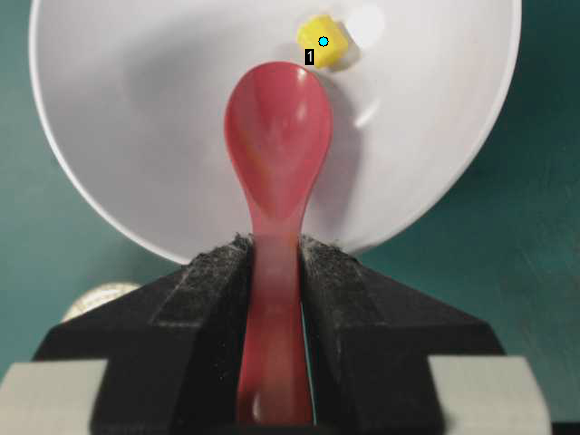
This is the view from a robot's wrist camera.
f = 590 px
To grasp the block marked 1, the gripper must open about 14 millimetres.
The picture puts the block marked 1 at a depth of 204 millimetres.
